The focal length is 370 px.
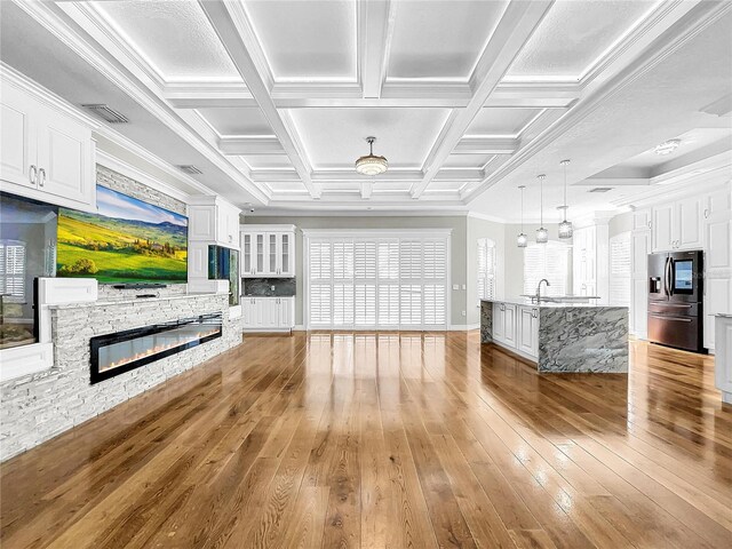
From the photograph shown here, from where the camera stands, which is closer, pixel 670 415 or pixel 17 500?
pixel 17 500

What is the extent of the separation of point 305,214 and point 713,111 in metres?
6.92

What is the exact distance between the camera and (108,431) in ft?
9.83

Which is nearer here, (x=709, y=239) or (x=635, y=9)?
(x=635, y=9)

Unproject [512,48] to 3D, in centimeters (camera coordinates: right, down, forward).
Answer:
(107, -164, 269)

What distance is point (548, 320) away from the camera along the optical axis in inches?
194

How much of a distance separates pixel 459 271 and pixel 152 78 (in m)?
7.12

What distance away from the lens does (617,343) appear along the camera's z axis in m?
4.82

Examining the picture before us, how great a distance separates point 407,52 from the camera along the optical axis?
304 cm

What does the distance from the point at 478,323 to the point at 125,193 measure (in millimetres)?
7689

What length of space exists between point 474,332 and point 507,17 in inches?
277

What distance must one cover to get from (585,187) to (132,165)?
7055 millimetres

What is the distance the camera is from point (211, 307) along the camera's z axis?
232 inches

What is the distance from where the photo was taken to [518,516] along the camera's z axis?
1.90 meters

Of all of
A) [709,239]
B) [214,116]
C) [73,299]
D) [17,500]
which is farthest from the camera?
[709,239]

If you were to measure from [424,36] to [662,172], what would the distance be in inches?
216

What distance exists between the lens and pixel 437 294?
8.77 meters

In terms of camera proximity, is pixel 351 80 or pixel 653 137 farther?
pixel 653 137

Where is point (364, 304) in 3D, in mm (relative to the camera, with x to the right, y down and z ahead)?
(-41, 718, 8766)

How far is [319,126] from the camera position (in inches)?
176

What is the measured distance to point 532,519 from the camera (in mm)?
1877

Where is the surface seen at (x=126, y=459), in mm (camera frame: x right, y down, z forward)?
(-1634, 1259, 2521)

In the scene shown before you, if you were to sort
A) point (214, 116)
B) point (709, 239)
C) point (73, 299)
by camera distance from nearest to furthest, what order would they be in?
1. point (73, 299)
2. point (214, 116)
3. point (709, 239)
